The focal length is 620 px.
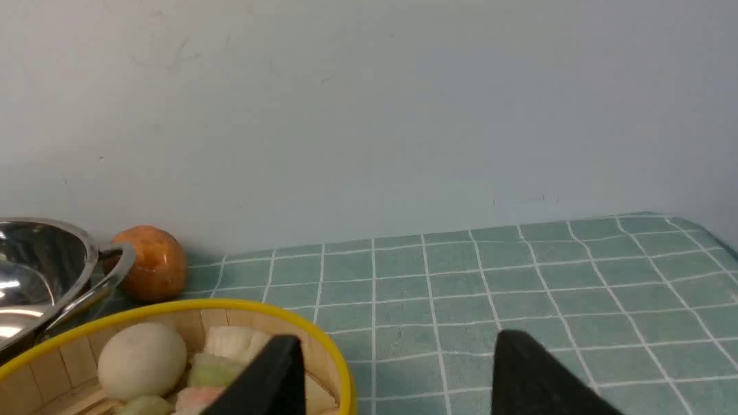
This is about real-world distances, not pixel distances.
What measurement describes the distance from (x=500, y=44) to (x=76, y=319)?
0.396 m

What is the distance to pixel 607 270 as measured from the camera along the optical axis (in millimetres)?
519

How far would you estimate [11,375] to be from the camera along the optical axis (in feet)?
1.211

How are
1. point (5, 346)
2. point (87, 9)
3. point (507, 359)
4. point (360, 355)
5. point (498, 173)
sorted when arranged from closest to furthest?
point (507, 359) → point (5, 346) → point (360, 355) → point (87, 9) → point (498, 173)

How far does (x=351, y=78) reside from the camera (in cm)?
54.7

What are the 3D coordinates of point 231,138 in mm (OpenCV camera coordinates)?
(-125, -63, 568)

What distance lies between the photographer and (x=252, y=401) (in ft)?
0.292

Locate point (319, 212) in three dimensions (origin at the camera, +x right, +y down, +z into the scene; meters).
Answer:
(-0.048, 0.005, 0.600)

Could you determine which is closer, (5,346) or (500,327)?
(5,346)

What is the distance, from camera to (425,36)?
1.746 feet

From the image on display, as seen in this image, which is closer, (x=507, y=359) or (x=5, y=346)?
(x=507, y=359)

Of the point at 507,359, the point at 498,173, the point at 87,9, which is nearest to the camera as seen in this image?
the point at 507,359

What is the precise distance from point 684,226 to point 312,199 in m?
0.349

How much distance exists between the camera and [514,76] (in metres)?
0.548

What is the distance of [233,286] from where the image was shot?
55.2cm

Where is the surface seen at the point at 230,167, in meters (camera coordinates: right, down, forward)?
(-0.129, -0.038, 0.579)

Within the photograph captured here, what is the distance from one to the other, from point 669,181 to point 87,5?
1.782 feet

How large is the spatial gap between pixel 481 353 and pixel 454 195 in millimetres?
198

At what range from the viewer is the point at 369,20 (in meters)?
0.526

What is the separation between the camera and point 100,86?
0.548 meters

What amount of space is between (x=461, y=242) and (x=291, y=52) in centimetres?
23.4

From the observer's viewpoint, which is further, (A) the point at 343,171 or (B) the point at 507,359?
(A) the point at 343,171
